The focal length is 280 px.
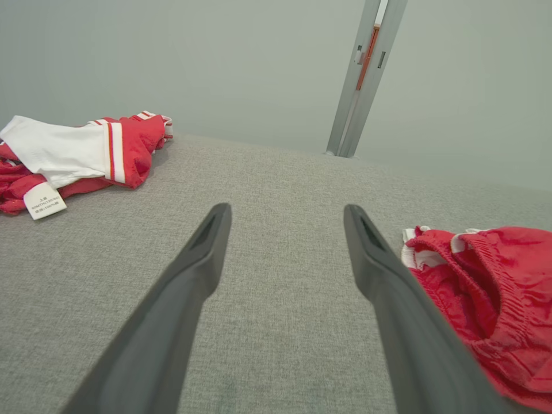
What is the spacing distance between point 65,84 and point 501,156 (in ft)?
3.739

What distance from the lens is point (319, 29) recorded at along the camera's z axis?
0.584m

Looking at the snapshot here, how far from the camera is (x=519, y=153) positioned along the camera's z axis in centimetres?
72.9

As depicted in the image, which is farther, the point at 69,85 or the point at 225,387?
the point at 69,85

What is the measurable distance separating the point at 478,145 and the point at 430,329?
2.794ft

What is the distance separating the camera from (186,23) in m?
0.582

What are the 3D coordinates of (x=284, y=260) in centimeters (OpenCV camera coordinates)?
(0.8, 4.5, 23.7)

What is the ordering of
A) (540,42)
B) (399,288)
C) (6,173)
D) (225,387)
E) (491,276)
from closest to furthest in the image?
1. (399,288)
2. (225,387)
3. (491,276)
4. (6,173)
5. (540,42)

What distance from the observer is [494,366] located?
160 millimetres

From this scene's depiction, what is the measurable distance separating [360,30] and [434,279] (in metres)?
0.576

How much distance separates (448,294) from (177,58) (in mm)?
681

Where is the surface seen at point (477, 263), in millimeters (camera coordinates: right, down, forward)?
(146, 41, 199)

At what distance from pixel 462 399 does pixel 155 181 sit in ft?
1.007

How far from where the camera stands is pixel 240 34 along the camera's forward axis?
59.4 cm

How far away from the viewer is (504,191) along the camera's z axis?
0.428 m

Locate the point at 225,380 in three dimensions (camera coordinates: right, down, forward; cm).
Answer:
(-2.9, 10.1, 16.5)

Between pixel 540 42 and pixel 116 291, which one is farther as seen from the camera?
pixel 540 42

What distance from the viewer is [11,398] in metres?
0.143

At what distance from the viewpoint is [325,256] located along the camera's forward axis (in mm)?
246

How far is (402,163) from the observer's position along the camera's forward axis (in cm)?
75.7

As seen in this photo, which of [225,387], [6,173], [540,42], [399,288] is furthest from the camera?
[540,42]

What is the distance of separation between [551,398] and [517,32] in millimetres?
731

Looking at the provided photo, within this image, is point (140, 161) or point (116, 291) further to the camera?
point (140, 161)
